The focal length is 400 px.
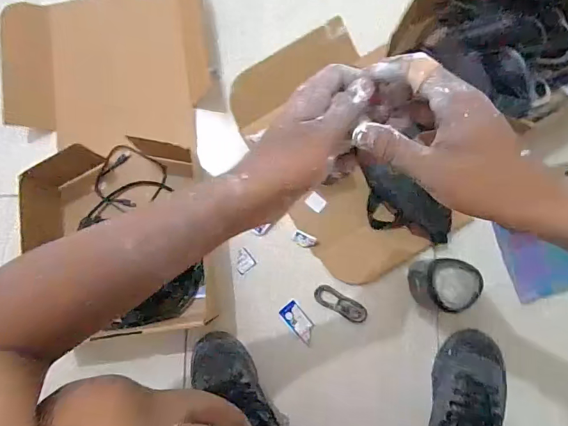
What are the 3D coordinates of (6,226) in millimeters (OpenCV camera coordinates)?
(-543, 26, 763)

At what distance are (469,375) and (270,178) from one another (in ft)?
1.649

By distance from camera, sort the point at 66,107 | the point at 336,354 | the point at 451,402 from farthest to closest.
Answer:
the point at 66,107, the point at 336,354, the point at 451,402

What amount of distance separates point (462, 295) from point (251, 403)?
0.346m

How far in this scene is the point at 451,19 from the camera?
70.0 cm

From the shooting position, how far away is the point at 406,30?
725 millimetres

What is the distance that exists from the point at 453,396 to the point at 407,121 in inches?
18.22

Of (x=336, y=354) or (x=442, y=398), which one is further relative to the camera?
(x=336, y=354)

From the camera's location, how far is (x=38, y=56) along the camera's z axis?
73.3 centimetres

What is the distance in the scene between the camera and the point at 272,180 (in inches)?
11.38

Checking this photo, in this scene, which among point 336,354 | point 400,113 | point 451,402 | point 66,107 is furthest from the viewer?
point 66,107

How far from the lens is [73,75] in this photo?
77.9 centimetres

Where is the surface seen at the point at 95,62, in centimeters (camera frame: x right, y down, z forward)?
(-38.5, -30.7, 80.2)

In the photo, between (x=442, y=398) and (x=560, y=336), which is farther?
(x=560, y=336)

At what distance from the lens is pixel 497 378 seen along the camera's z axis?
607mm

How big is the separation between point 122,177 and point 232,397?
1.412 ft

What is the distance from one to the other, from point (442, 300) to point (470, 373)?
0.437 feet

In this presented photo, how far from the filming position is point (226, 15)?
75.2 centimetres

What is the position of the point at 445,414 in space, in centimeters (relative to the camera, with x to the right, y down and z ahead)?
(23.4, 29.3, 59.0)

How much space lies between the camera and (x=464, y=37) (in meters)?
0.677

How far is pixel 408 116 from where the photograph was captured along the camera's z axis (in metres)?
0.325

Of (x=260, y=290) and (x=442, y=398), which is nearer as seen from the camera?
(x=442, y=398)

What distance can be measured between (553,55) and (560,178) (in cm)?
55.3
